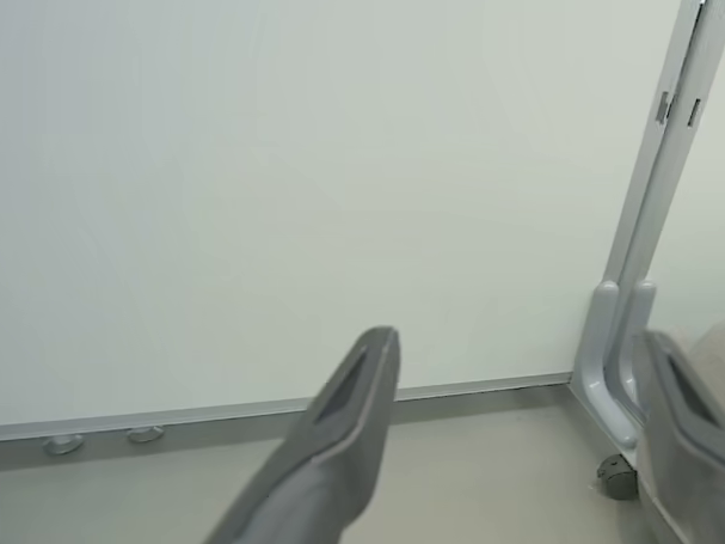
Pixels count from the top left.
From the camera's viewpoint, the farther of the spot at (411, 130) and the spot at (54, 12) is the spot at (411, 130).
In the comparison between the spot at (360, 436) and the spot at (65, 182), the closer to the camera is the spot at (360, 436).
Between the spot at (275, 207) and the spot at (485, 359), the lens is nearest to the spot at (275, 207).
Taking depth into account, the spot at (499, 136) and the spot at (485, 359) are 303 millimeters apart.
From the lens, the spot at (499, 136) is about 648 millimeters away.
The distance of the spot at (360, 436) from the spot at (275, 207) is about 570 millimeters.
